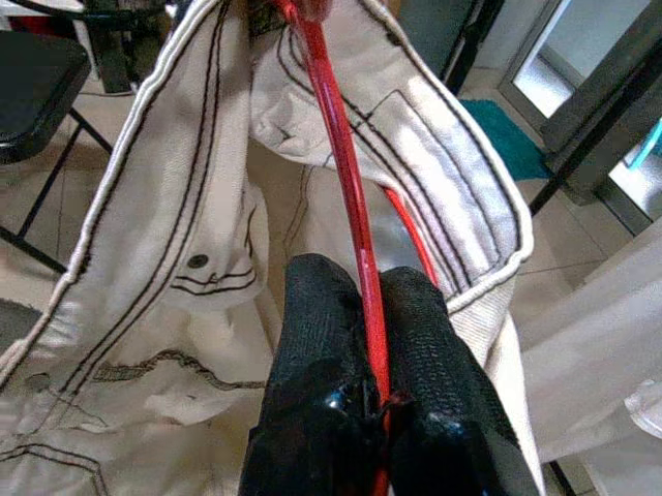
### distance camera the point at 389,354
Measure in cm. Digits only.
6.6

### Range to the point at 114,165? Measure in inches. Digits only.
4.7

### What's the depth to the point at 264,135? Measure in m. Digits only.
0.150

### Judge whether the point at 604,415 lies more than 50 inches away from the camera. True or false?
false

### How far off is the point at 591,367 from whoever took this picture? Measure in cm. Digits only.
71.9

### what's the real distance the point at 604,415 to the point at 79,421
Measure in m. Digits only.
0.729

